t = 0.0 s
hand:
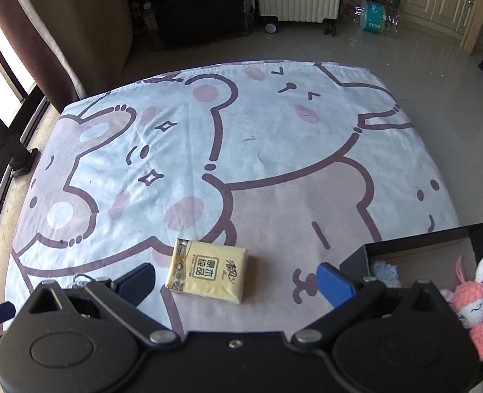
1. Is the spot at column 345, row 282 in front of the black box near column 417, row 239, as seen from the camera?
Yep.
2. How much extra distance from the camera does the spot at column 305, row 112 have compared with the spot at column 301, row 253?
11.2 cm.
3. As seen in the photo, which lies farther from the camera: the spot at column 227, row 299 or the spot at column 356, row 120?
The spot at column 356, row 120.
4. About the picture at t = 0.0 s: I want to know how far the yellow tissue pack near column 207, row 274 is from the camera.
22.7 cm.
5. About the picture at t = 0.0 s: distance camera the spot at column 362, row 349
4.6 cm.
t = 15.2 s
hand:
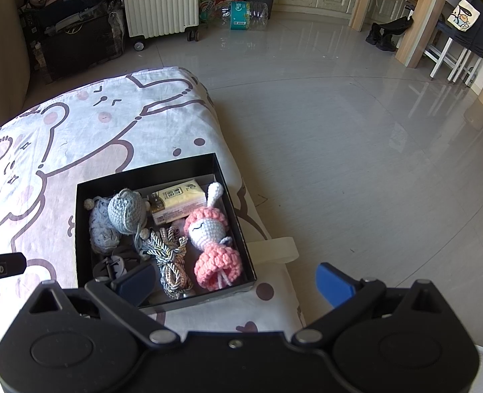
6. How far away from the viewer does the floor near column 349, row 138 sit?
73.4 cm.
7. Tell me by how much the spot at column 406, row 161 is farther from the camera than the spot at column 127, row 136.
28.5 cm.
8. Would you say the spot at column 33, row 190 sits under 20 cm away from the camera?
Nope.
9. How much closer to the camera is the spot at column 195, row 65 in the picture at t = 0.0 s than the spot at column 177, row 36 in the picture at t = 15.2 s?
30.0 cm.
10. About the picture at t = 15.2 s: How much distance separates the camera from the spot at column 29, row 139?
42.2 cm.
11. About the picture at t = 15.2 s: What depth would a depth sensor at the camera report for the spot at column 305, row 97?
83.4 cm.
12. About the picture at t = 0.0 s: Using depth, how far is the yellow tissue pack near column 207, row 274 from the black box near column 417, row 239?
20.8 cm.
